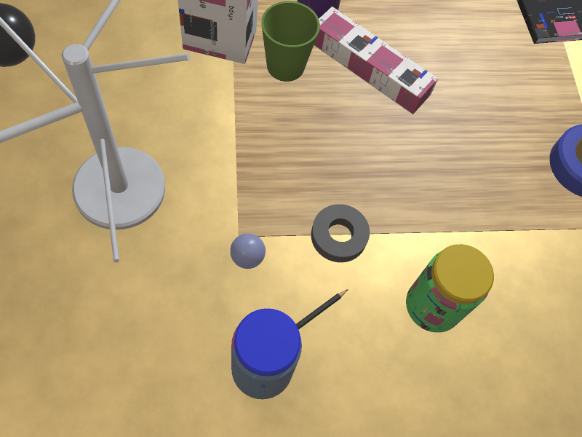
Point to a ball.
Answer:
[247,250]

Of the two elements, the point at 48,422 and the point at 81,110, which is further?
the point at 48,422

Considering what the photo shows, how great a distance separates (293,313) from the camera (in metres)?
0.778

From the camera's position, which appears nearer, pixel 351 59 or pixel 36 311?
pixel 36 311

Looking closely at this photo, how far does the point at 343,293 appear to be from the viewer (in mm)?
788

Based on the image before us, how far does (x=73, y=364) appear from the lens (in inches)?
28.80

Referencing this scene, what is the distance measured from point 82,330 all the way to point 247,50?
0.441m

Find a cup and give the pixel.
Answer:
(289, 31)

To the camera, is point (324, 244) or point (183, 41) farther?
point (183, 41)

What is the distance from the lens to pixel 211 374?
73.9 centimetres

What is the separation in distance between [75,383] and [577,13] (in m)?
0.892

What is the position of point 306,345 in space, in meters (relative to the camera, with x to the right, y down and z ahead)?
(0.018, 0.149, 0.763)

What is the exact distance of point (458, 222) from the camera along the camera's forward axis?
0.847m

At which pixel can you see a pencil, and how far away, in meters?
(320, 309), 0.775 meters

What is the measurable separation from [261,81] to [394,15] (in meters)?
0.242

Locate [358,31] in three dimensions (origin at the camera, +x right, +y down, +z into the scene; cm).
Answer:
(9.5, -26.4, 91.8)

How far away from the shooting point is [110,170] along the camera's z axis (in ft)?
2.491

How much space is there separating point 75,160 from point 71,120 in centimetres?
6.2

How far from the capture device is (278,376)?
24.91 inches

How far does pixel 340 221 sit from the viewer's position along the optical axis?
0.821 meters
